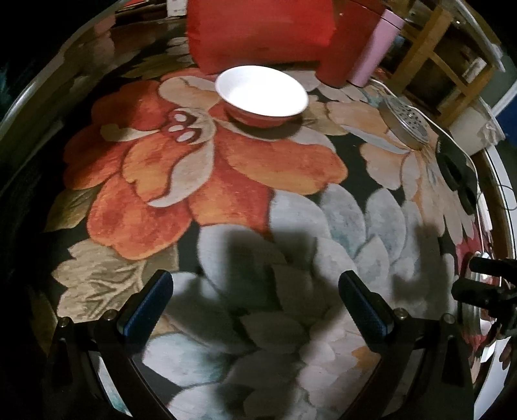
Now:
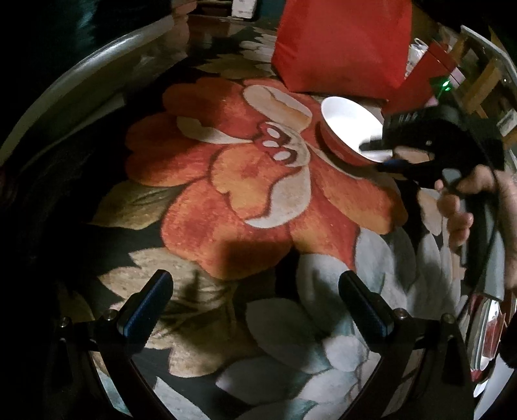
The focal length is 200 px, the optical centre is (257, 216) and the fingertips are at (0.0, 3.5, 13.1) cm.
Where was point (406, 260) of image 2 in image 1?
[348, 220]
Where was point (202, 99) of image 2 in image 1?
[121, 104]
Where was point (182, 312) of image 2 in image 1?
[105, 293]
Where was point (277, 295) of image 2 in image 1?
[181, 269]
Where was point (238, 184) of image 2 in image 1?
[143, 172]
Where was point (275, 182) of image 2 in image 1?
[176, 162]
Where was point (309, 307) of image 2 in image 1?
[216, 280]
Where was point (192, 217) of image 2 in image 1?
[107, 208]
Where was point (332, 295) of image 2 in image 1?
[241, 266]
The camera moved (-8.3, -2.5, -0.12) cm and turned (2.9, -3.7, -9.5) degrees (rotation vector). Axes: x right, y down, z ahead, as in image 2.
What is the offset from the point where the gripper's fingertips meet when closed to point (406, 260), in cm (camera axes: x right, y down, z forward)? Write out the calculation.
Same point in image 1: (348, 220)
Lens distortion: too large to triangulate
Depth by eye ≈ 20.7 cm
Right of the camera ≈ 19.9 cm
Down from the camera ≈ 5.9 cm
From the fingertips = (right, down, depth) - fingertips = (19.9, 5.9, 20.7) - (0.0, 3.5, 13.1) = (19.9, 2.4, 7.6) cm
If I closed now, would that point be between the fingertips? no
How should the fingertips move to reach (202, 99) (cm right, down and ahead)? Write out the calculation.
Same point in image 1: (121, 104)
Lens distortion: too large to triangulate
Depth by eye ≈ 23.6 cm
Right of the camera ≈ -7.7 cm
Down from the camera ≈ -16.2 cm
From the fingertips = (right, down, depth) - fingertips = (-7.7, -16.2, 23.6) - (0.0, 3.5, 13.1) = (-7.7, -19.7, 10.5) cm
If I closed now, would that point be between the fingertips? no
